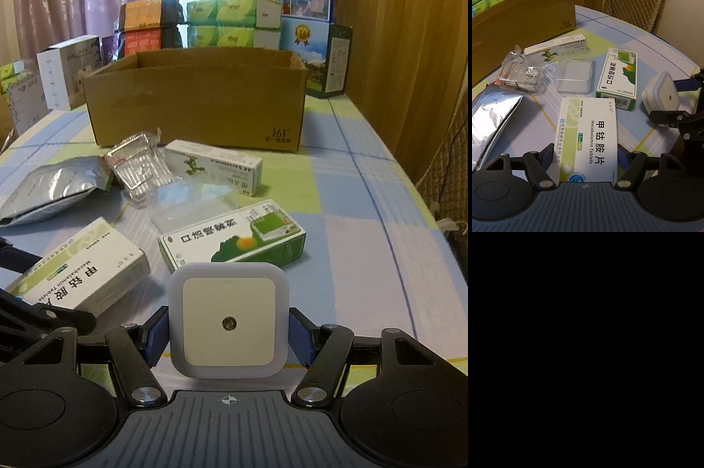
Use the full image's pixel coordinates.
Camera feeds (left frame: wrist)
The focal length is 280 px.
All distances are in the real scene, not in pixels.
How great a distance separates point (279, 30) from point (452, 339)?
2.293ft

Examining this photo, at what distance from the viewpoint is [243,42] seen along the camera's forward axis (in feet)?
1.802

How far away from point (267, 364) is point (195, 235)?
0.133 meters

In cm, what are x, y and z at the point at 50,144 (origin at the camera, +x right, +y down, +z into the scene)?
(-36.6, -18.4, 45.9)

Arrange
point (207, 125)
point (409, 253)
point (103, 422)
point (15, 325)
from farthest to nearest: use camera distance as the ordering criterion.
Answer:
point (207, 125), point (409, 253), point (15, 325), point (103, 422)

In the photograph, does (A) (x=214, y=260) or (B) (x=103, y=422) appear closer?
(B) (x=103, y=422)

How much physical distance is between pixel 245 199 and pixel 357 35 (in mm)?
707

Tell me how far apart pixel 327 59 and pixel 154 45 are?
433 mm

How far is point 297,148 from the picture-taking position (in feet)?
1.328

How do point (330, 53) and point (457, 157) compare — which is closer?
point (330, 53)

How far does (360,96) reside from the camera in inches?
29.60

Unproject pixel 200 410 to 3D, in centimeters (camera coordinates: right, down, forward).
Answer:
(-0.7, 3.8, 5.1)

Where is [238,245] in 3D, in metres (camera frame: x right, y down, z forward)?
(0.004, 0.009, 0.225)

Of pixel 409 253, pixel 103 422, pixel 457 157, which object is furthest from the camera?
pixel 457 157

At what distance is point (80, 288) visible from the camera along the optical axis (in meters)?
0.176

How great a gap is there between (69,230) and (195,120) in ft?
0.762

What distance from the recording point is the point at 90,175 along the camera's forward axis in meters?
0.274

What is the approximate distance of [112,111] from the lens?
15.07 inches

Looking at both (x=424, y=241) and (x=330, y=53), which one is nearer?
(x=424, y=241)

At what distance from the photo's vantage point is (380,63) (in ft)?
2.174

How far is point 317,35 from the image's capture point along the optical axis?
0.522m

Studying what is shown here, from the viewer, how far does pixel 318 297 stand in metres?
0.225

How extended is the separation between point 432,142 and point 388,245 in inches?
33.83
